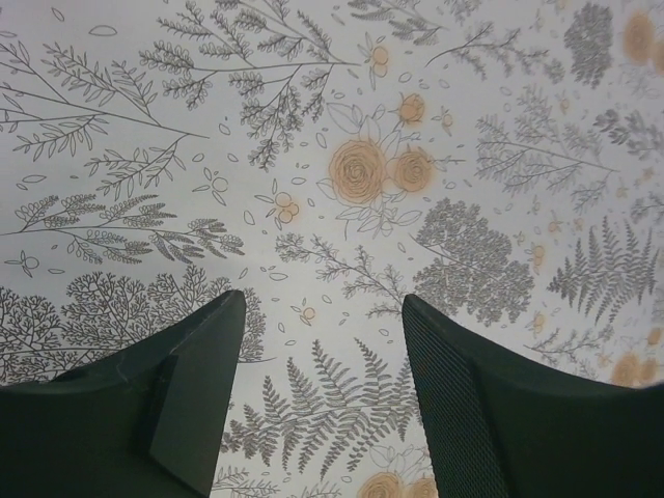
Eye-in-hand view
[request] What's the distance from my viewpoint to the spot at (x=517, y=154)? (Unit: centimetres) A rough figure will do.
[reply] Measured from the camera, the spot at (x=517, y=154) is 30cm away.
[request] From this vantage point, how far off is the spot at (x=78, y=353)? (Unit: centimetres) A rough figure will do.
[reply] The spot at (x=78, y=353) appears at a camera distance of 20cm.
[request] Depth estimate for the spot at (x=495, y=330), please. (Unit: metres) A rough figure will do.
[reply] The range from the camera to the spot at (x=495, y=330) is 0.32m.
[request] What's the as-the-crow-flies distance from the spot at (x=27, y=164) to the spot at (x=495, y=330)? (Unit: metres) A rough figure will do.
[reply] The straight-line distance between the spot at (x=27, y=164) and the spot at (x=495, y=330) is 0.32m.
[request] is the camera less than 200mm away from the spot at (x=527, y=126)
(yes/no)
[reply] no
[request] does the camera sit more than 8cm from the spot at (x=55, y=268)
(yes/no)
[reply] yes
